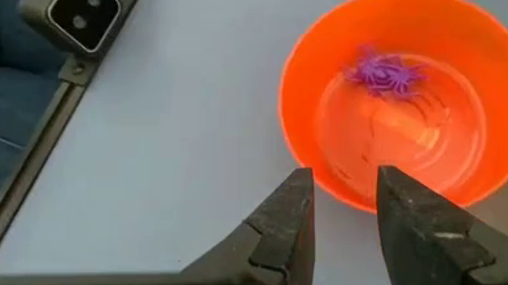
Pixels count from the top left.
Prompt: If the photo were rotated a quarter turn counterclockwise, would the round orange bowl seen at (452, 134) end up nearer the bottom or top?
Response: top

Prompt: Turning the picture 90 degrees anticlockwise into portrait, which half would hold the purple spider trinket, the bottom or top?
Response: top

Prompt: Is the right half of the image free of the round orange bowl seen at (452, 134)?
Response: no

